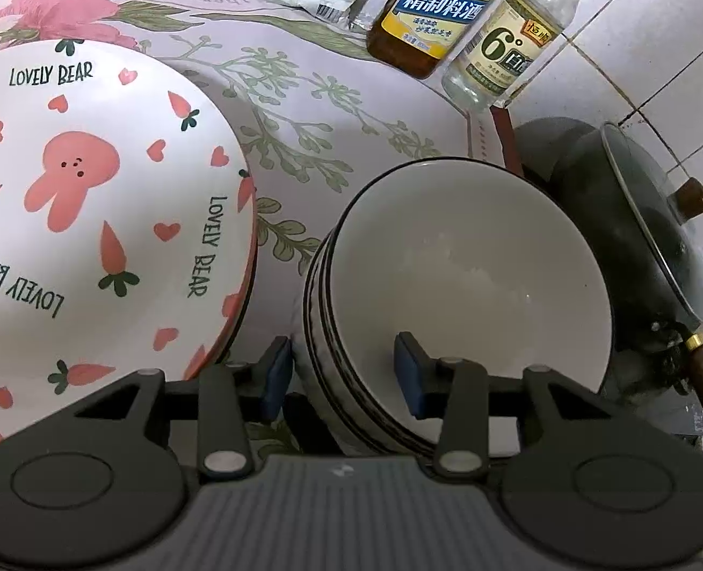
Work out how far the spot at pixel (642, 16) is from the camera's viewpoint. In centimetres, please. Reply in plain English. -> The range from the camera to the spot at pixel (642, 16) is 28.4 centimetres.
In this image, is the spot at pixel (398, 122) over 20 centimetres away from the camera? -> Yes.
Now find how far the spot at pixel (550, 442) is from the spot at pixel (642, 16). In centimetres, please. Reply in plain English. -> The direct distance between the spot at pixel (642, 16) and the spot at pixel (550, 442) works out to 49.8 centimetres.
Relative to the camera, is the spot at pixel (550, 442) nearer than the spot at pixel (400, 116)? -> Yes.
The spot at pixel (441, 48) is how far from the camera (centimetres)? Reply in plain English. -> The camera depth at the spot at pixel (441, 48) is 33.4 centimetres.
